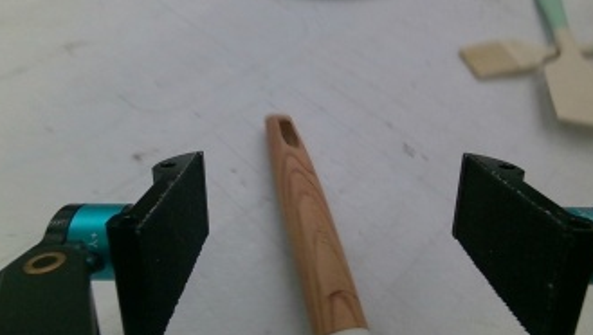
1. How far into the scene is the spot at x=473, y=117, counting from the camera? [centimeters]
Approx. 23.3 centimeters.
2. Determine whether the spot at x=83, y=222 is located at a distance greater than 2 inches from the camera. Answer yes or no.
Yes.
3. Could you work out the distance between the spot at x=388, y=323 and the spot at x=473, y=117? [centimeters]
Approx. 13.7 centimeters.
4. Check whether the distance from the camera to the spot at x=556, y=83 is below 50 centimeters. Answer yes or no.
Yes.
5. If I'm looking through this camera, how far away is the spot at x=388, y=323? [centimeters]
Approx. 15.9 centimeters.
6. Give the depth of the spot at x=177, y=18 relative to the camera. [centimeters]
Approx. 28.7 centimeters.
